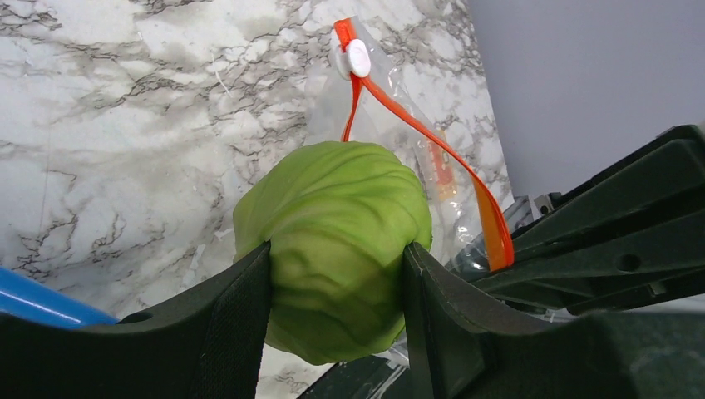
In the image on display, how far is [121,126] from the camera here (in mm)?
262

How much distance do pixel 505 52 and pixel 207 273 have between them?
2.282 feet

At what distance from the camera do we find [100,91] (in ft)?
0.834

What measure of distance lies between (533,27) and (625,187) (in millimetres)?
635

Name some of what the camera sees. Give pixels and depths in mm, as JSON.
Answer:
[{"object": "cabbage", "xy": [332, 191], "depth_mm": 136}]

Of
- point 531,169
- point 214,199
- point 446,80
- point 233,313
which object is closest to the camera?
point 233,313

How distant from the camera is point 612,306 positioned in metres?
0.193

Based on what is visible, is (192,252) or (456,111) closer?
(192,252)

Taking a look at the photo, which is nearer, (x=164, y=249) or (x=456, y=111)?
(x=164, y=249)

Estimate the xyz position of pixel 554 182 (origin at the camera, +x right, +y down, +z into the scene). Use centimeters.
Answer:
(40.9, -4.4, 73.8)

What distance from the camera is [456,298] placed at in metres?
0.086

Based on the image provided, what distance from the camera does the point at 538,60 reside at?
68.3 centimetres

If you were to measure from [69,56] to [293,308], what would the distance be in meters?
0.250

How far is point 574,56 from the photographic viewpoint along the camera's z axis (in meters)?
0.644

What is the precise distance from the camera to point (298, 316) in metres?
0.130

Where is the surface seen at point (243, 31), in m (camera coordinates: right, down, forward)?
(-0.107, -0.164, 0.341)

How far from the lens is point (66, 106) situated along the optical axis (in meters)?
0.240

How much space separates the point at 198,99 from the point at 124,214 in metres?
0.112
